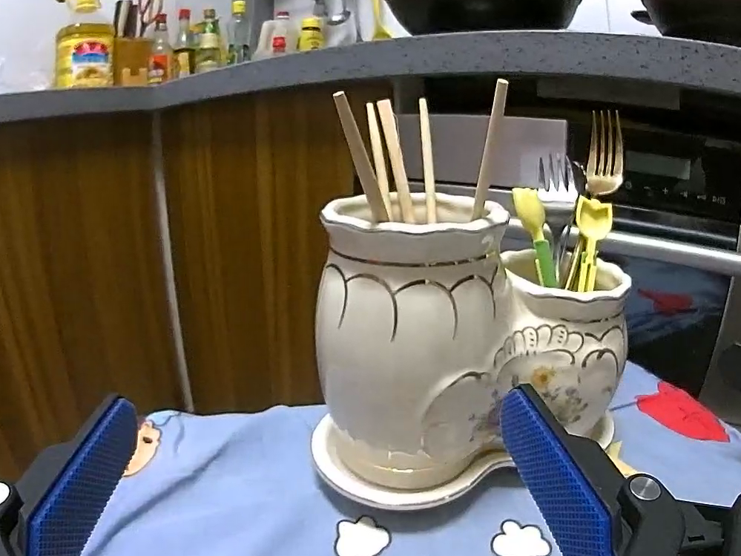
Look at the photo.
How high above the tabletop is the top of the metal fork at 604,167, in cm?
Its top is 20.6 cm up.
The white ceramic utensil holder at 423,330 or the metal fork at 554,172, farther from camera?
The metal fork is the more distant one.
